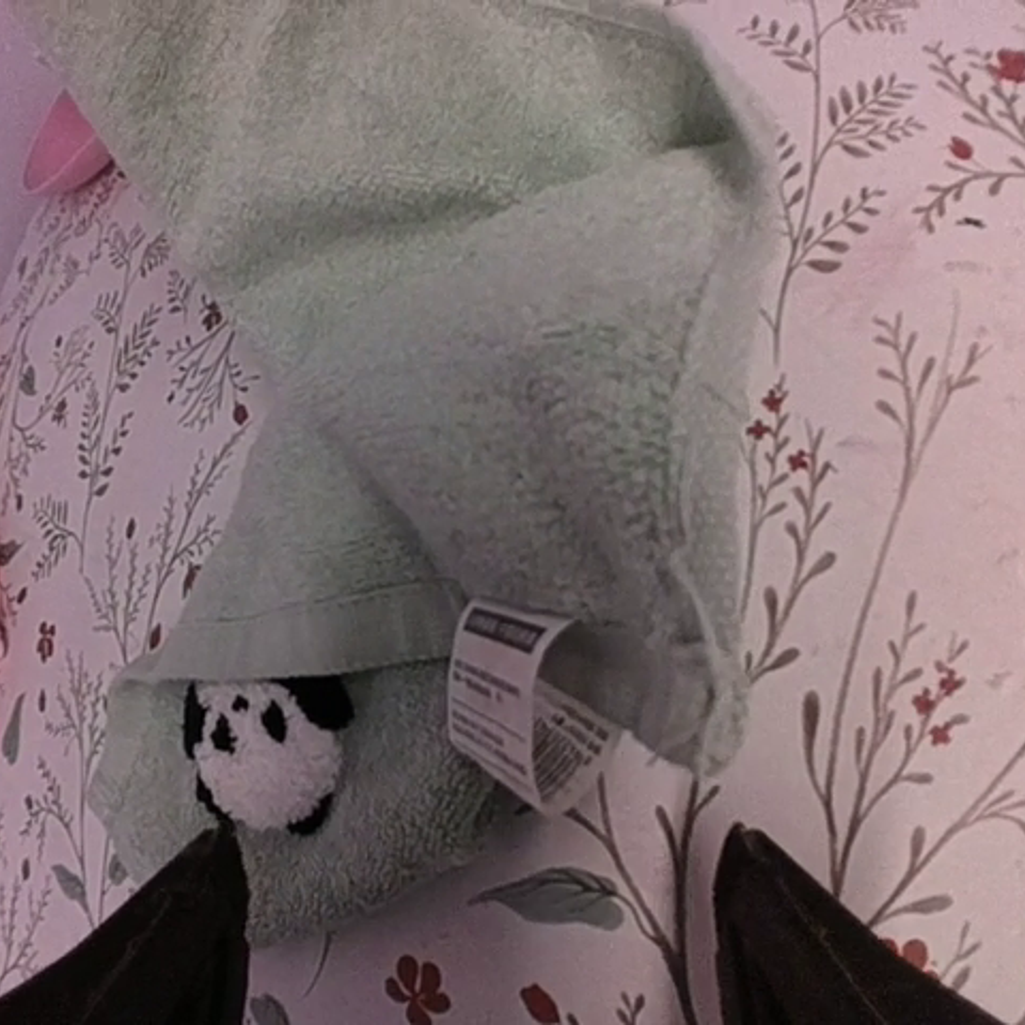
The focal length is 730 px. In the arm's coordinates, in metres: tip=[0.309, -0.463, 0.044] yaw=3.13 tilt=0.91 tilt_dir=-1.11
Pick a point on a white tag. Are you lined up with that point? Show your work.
White tag: pixel (530, 735)
Spot straight below the gripper: (586, 839)
Offset right in the image ≈ 0.009 m, after correcting for the viewing angle (in raw pixels, the point is left of the landing spot)
Offset up in the image ≈ 0.019 m
Image right, in the arm's axes = (cos(yaw), sin(yaw)) = (cos(3.13), sin(3.13)) = (-1.000, 0.012)
Image up, in the arm's axes = (-sin(yaw), cos(yaw)) = (-0.012, -1.000)
Move = offset right × image right + offset up × image up = 0.009 × (-1.000, 0.012) + 0.019 × (-0.012, -1.000) = (-0.009, -0.019) m
Goal = tip + move = (0.309, -0.463) + (-0.009, -0.019) = (0.300, -0.482) m
Distance to move = √((-0.009)² + (-0.019)²) = 0.021 m
Lined up (within 0.02 m)? 0.021 ≥ 0.02, so no
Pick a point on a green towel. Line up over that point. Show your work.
Green towel: pixel (507, 372)
Spot straight below the gripper: (586, 839)
Offset right in the image ≈ 0.014 m, after correcting for the viewing angle (in raw pixels, the point is left of the landing spot)
Offset up in the image ≈ 0.066 m
Image right, in the arm's axes = (cos(yaw), sin(yaw)) = (cos(3.13), sin(3.13)) = (-1.000, 0.012)
Image up, in the arm's axes = (-sin(yaw), cos(yaw)) = (-0.012, -1.000)
Move = offset right × image right + offset up × image up = 0.014 × (-1.000, 0.012) + 0.066 × (-0.012, -1.000) = (-0.015, -0.066) m
Goal = tip + move = (0.309, -0.463) + (-0.015, -0.066) = (0.294, -0.529) m
Distance to move = √((-0.015)² + (-0.066)²) = 0.068 m
Already lined up (within 0.02 m)? 0.068 ≥ 0.02, so no
